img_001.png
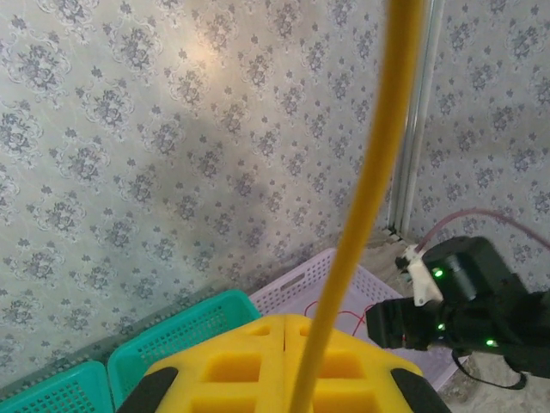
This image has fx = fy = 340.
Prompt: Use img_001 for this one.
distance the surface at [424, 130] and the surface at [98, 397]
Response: 33.4 in.

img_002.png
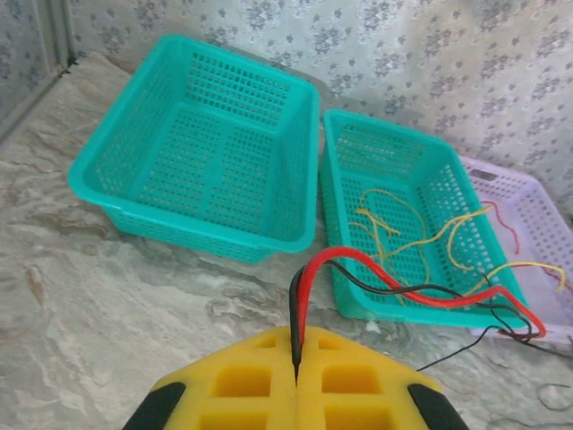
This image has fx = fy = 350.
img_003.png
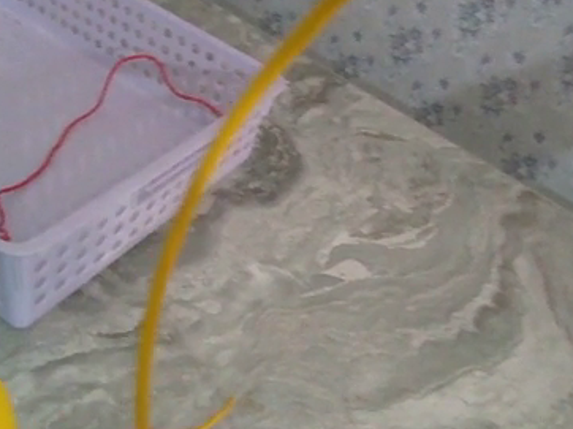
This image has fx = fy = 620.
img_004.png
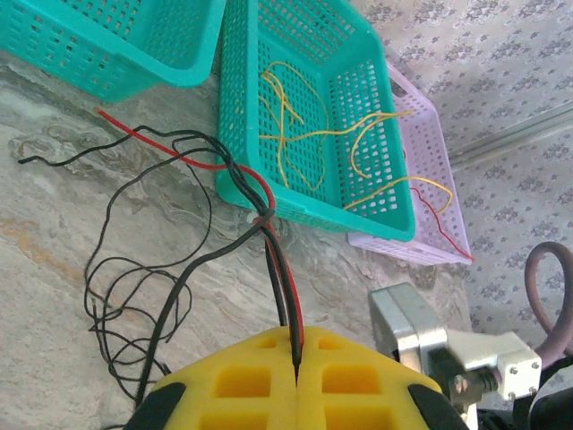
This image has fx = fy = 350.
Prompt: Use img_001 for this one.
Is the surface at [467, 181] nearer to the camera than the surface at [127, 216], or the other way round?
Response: The surface at [127, 216].

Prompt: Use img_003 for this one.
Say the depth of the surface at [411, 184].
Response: 21.7 in.

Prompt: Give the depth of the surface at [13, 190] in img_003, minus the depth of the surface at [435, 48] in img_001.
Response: -9.9 in.

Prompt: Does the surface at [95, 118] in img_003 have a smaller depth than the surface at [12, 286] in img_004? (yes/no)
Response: No.

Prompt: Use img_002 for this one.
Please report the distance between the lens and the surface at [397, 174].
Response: 26.4 in.

